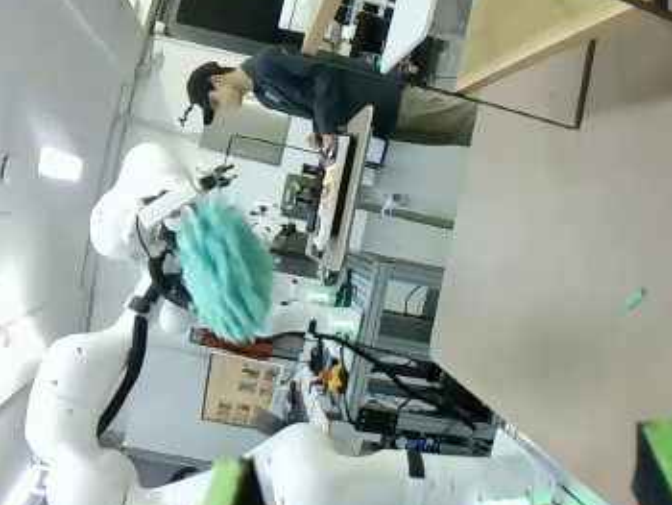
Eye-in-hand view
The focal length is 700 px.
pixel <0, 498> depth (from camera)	156 inches
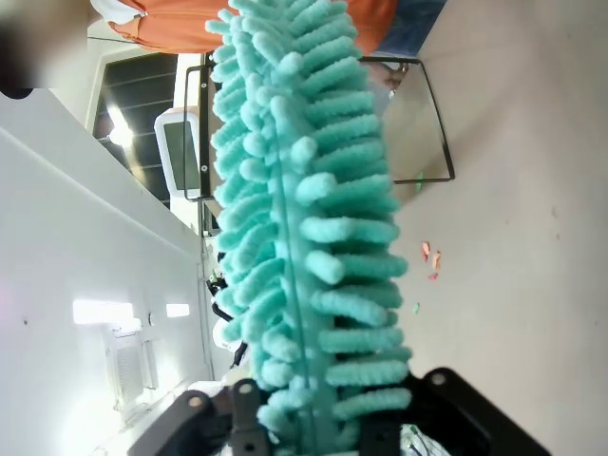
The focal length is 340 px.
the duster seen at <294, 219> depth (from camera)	4 inches
